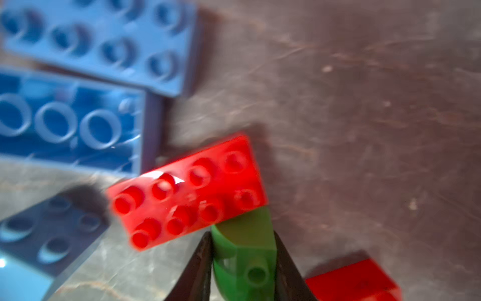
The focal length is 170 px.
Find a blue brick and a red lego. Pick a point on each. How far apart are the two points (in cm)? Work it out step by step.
Blue brick: pixel (127, 41), depth: about 6.1 cm
Red lego: pixel (193, 193), depth: about 7.3 cm
Offset in the image plane: about 5.9 cm
Depth offset = 7.3 - 6.1 = 1.2 cm
Total distance = sqrt(offset in the image plane^2 + depth offset^2) = sqrt(5.9^2 + 1.2^2) = 6.0 cm
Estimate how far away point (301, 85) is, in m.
0.087
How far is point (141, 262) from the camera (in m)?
0.100
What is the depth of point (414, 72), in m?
0.088
